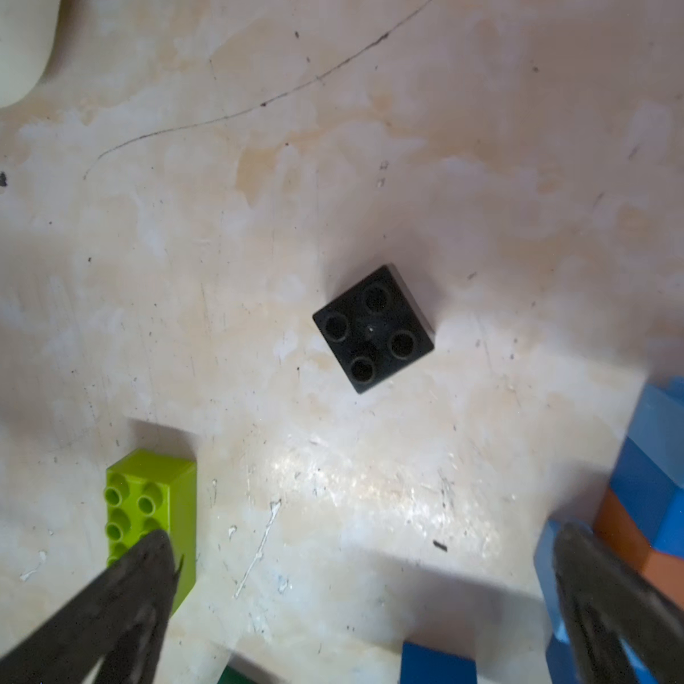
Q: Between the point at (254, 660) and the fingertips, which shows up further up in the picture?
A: the fingertips
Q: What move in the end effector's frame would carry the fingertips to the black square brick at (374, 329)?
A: right 0.3 cm; up 2.9 cm; forward 5.5 cm
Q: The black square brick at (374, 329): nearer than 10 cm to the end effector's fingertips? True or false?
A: true
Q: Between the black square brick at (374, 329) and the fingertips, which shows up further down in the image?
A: the fingertips
